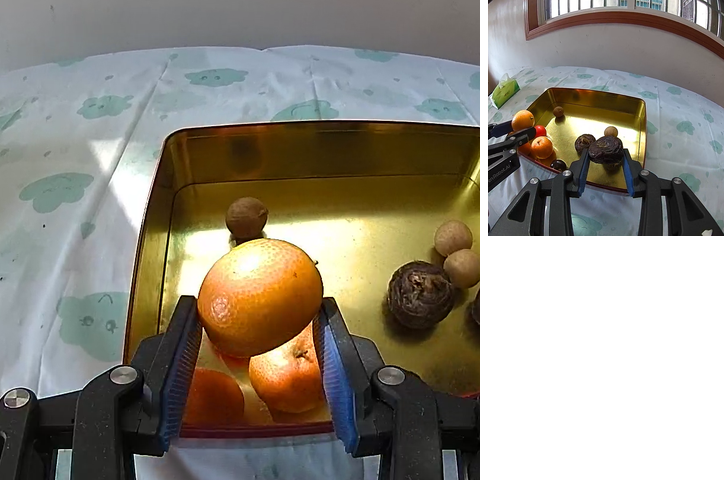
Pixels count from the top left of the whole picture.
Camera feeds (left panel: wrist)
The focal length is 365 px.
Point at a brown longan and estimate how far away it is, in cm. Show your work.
Pixel: (246, 218)
Edges: (226, 225), (268, 215)
Apparent size = √((268 − 226)² + (225 − 215)²) = 43 px
Physical size ≈ 2.5 cm
Distance = focal length × physical size / apparent size = 365 × 2.5 / 43 = 21.2 cm
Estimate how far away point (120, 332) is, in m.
0.186
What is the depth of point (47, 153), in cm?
30.1
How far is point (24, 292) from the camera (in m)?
0.200
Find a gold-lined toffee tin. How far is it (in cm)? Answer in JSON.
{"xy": [331, 151], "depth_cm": 24.7}
